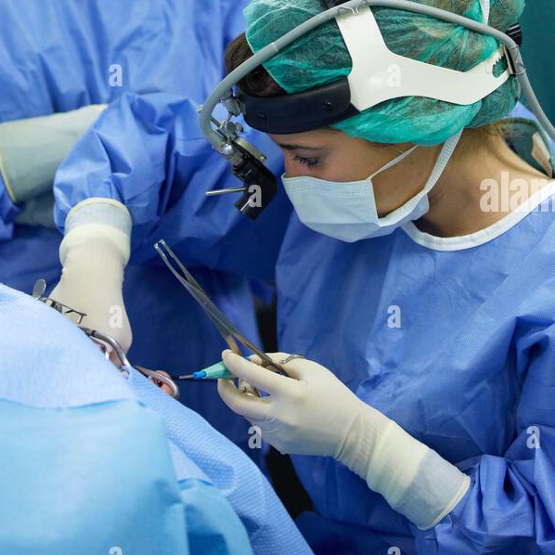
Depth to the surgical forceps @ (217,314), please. approximately 5.4 feet
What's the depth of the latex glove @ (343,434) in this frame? approximately 5.2 feet
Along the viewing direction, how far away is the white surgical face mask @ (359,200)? approximately 5.4 feet
